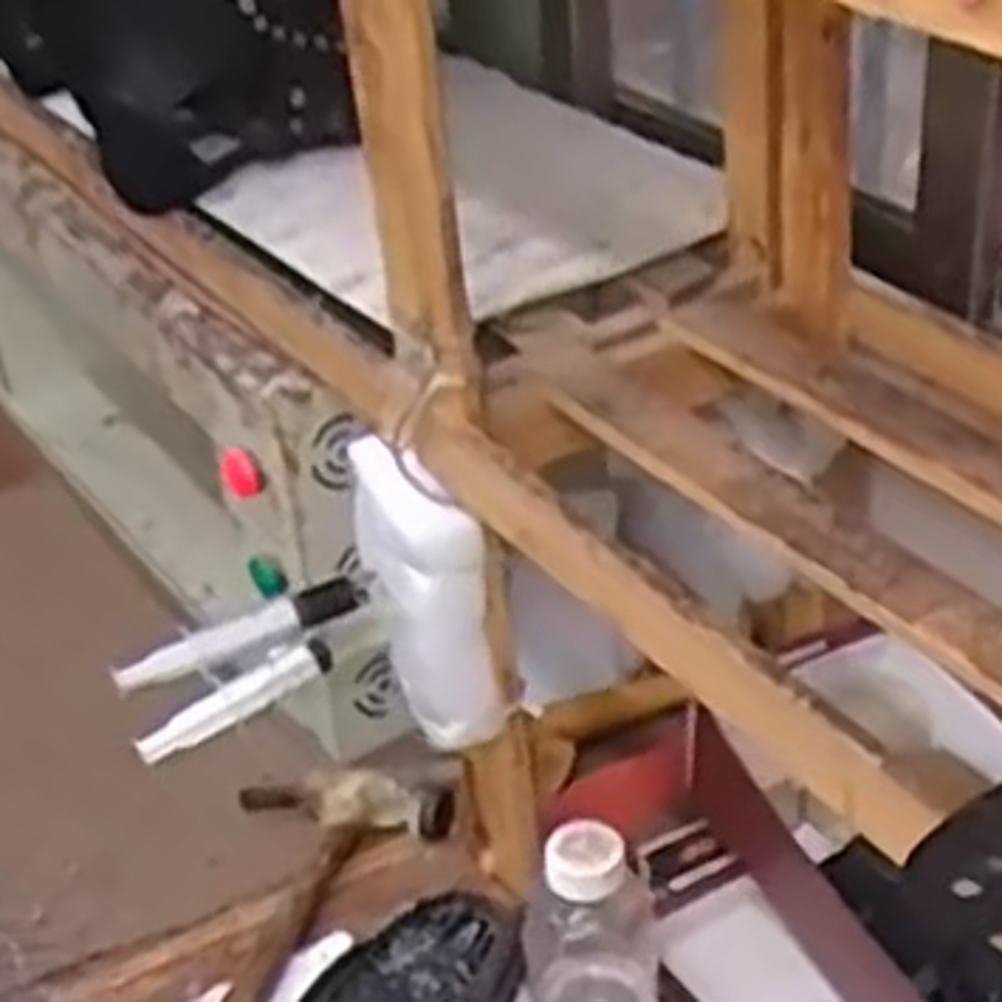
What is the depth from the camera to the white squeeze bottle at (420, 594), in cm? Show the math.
Edges: (376, 435), (473, 748)
True size across the view ≈ 17.7 cm
Size in pixels = √((473 - 376)² + (748 - 435)²) = 328 px
Focal length ≈ 1730 px
Distance from the camera = focal length · true size / size in pixels = 1730 · 17.7 / 328 = 93.4 cm
